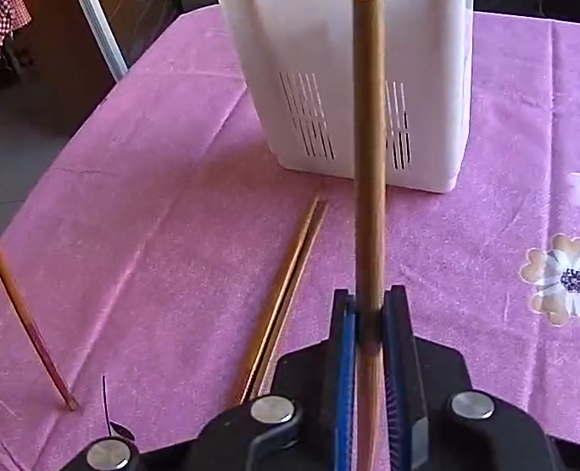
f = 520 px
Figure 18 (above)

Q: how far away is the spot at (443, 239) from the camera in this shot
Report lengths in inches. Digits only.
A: 12.6
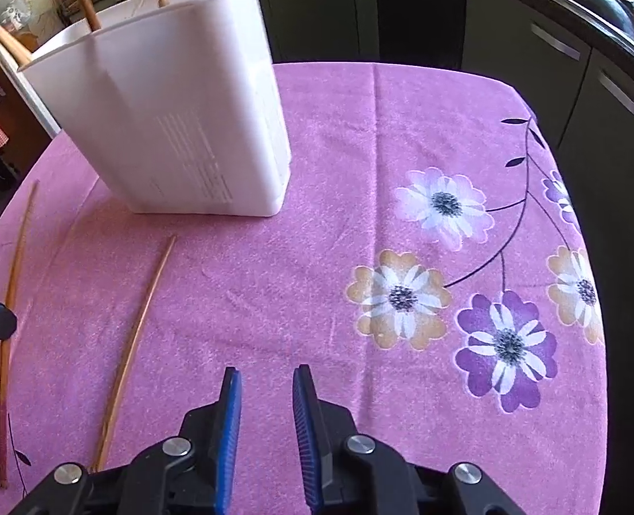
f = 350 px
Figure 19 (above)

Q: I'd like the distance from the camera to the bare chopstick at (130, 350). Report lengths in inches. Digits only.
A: 7.7
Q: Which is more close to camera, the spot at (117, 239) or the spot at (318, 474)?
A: spot at (318, 474)
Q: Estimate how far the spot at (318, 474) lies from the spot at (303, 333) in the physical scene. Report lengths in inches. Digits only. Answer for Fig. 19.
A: 5.1
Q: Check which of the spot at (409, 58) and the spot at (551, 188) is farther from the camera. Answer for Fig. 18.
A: spot at (551, 188)
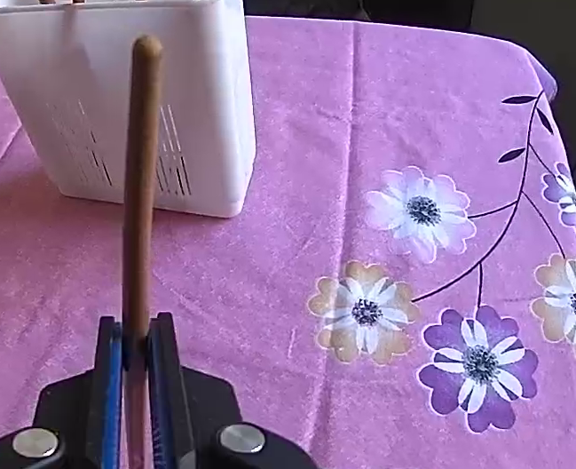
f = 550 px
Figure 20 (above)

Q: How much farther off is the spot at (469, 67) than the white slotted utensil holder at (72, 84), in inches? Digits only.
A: 7.0
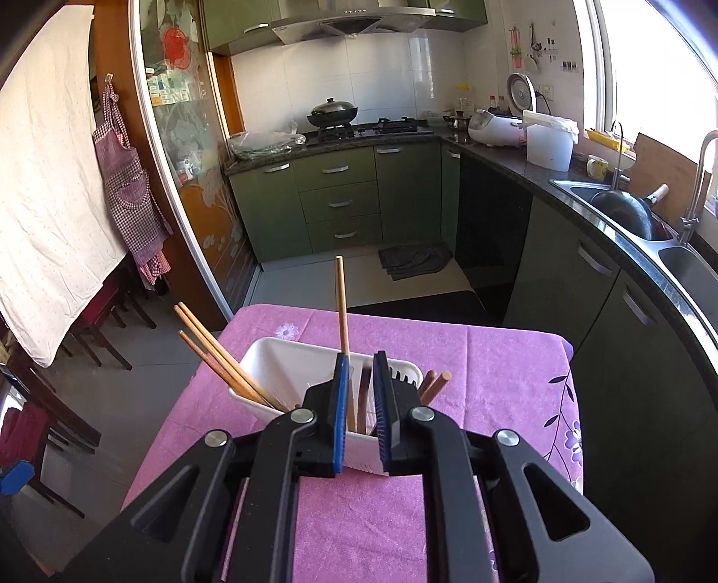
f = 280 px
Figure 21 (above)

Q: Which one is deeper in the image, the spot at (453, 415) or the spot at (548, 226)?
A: spot at (548, 226)
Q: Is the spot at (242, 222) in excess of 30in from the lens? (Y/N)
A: Y
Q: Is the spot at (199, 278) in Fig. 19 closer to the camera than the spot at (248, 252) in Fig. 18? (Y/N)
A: Y
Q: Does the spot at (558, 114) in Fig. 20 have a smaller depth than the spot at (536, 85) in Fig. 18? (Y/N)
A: N
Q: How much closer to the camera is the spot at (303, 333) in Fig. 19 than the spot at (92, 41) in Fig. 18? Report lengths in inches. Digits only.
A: 43.6
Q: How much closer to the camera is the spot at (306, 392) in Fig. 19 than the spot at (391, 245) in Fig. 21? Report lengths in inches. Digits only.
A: 69.3
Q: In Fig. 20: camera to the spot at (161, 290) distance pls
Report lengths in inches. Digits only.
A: 12.4
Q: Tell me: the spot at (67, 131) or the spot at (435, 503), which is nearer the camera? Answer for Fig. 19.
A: spot at (435, 503)
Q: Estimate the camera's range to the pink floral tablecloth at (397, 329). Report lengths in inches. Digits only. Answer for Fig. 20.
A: 11.9
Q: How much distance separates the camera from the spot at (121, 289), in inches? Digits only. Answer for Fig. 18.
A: 13.9
